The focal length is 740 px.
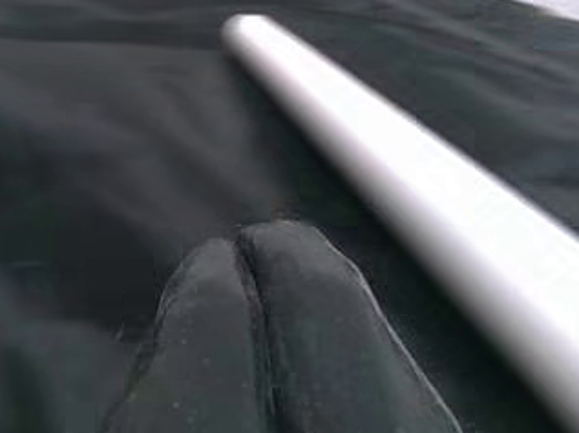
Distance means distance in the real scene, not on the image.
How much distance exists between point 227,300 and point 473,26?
415 mm

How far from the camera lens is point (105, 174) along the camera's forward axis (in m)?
0.237

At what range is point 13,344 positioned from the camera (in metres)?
0.175

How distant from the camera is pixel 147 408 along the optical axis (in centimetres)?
6.4

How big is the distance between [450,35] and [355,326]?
38.6cm

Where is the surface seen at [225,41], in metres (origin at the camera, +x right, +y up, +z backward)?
(-0.031, 0.086, -0.358)

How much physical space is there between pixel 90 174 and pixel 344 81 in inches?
4.23

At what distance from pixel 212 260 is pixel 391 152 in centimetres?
15.8

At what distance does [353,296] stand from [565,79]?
33.6 cm

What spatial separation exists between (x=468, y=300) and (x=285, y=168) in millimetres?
96

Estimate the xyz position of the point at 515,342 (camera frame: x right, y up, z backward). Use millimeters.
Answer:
(50, -28, -175)

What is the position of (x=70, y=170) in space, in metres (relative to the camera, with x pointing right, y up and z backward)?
(-0.072, 0.015, -0.236)

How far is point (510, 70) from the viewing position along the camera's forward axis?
1.252 ft

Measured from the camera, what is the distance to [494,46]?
0.420m

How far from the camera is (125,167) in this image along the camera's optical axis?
0.797 ft

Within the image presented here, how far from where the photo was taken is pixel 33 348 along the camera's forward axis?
175 millimetres

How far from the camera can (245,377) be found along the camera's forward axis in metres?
0.064

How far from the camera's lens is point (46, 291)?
19.3 centimetres
